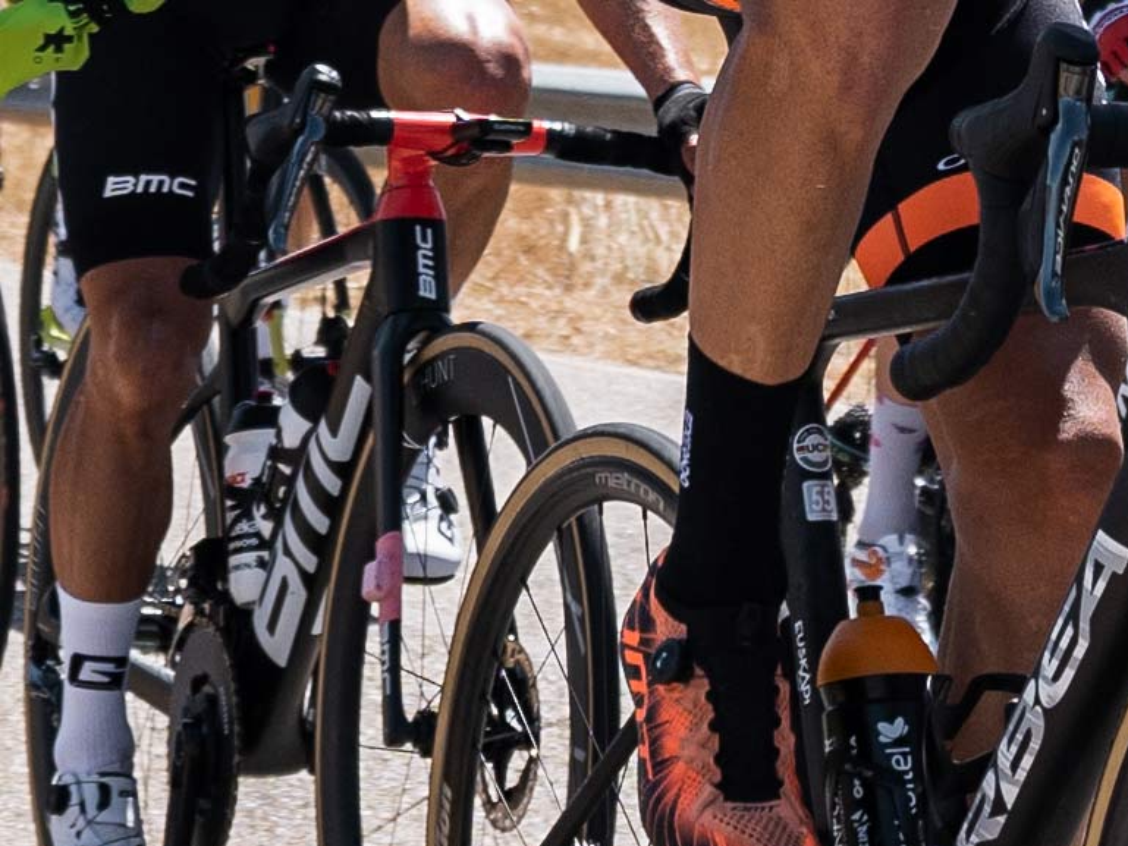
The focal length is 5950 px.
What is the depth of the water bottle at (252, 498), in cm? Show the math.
Edges: (261, 388), (245, 610)
Physical size: about 33.8 cm
Size in pixels = sqrt((261 - 245)^2 + (610 - 388)^2) = 223 px
Distance from the camera = focal length * physical size / size in pixels = 5950 * 33.8 / 223 = 901.8 cm
